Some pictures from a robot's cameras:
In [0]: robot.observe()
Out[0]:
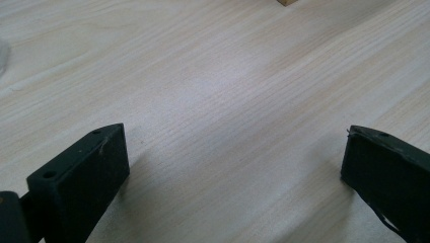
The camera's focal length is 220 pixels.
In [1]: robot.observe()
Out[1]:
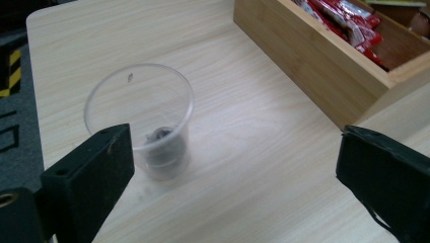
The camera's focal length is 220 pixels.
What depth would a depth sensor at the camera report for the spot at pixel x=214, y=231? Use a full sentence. From where the picture was taken, the spot at pixel x=214, y=231 is about 18.6 centimeters away.
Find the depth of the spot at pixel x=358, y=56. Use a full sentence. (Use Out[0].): The image puts the spot at pixel x=358, y=56 at a depth of 12.4 centimeters.
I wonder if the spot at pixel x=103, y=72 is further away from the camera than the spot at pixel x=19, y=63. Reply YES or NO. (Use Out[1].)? NO
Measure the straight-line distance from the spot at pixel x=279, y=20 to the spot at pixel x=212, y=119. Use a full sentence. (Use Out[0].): The distance of the spot at pixel x=279, y=20 from the spot at pixel x=212, y=119 is about 8.2 centimeters.
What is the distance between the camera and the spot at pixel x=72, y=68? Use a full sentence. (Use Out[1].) The depth of the spot at pixel x=72, y=68 is 29.0 centimeters.
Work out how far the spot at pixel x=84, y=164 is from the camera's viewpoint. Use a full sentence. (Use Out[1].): The estimated depth of the spot at pixel x=84, y=164 from the camera is 6.3 centimeters.
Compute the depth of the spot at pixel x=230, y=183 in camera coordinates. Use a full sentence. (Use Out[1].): The camera sees the spot at pixel x=230, y=183 at a depth of 20.8 centimeters.
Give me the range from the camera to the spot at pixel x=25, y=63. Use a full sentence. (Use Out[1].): Relative to the camera, the spot at pixel x=25, y=63 sits at a depth of 116.0 centimeters.
